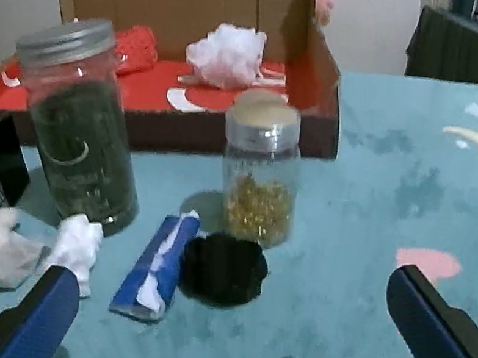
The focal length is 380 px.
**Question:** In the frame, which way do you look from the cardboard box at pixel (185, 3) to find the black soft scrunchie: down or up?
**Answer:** down

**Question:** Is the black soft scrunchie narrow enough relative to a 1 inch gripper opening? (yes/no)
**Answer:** no

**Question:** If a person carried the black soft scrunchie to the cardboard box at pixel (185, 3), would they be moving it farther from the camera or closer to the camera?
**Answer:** farther

